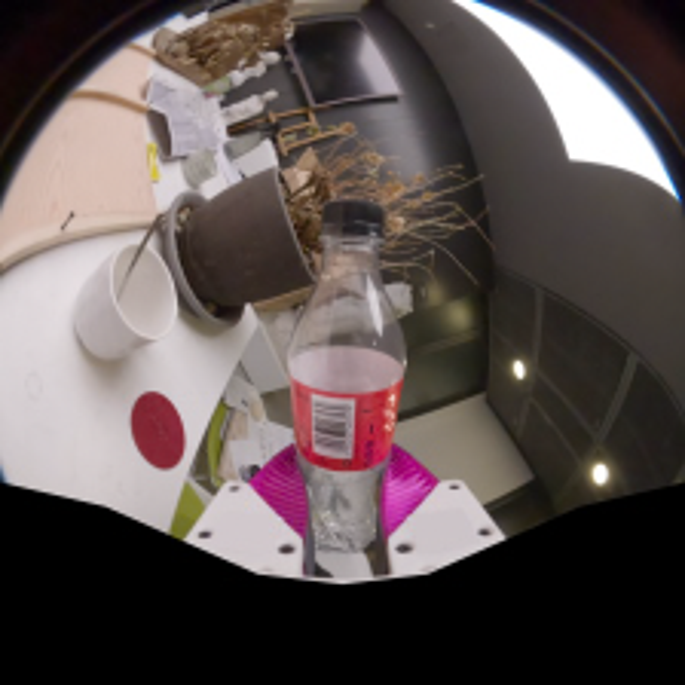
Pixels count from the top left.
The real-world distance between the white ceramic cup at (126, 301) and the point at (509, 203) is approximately 107.7 inches.
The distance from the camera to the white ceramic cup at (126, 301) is 8.1 inches.
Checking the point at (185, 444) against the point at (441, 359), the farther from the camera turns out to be the point at (441, 359).
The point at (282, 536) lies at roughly 2.5 inches from the camera.
